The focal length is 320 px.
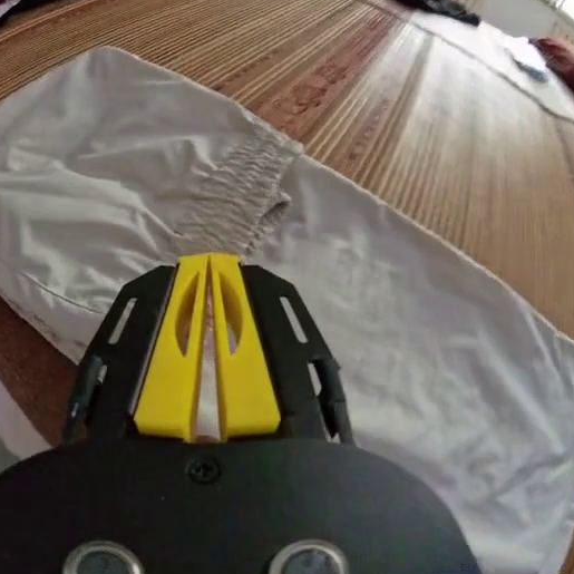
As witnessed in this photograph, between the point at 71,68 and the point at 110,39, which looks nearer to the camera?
the point at 71,68

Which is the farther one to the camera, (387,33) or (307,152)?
(387,33)

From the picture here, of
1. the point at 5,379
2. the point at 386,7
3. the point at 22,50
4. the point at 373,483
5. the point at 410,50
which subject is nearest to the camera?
the point at 373,483

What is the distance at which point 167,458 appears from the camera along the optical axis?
50 millimetres

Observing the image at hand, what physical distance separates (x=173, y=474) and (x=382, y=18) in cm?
113.6

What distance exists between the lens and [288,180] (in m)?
0.338

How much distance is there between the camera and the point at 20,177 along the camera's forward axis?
25.5 cm

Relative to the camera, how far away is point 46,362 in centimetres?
22.3

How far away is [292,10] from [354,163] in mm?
587

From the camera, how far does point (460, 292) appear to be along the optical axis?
34.2 centimetres

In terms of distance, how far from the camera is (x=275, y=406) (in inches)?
2.71

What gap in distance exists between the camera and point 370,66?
0.561m

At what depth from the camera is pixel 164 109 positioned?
13.05 inches

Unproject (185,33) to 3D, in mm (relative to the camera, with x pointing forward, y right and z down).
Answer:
(487, -182, -511)

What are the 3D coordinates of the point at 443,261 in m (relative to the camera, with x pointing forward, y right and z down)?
(0.348, 0.178, -0.022)

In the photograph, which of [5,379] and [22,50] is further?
[22,50]

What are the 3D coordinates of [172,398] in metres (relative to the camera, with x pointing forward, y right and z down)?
(0.066, -0.024, 0.025)

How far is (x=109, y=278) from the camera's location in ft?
0.838

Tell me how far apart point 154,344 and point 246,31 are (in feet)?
2.348

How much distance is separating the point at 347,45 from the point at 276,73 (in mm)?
258

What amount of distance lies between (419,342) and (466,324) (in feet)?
0.226

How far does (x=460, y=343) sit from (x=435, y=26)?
114.8 centimetres

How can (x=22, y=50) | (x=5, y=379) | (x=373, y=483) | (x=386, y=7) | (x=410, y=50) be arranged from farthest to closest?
(x=386, y=7)
(x=410, y=50)
(x=22, y=50)
(x=5, y=379)
(x=373, y=483)
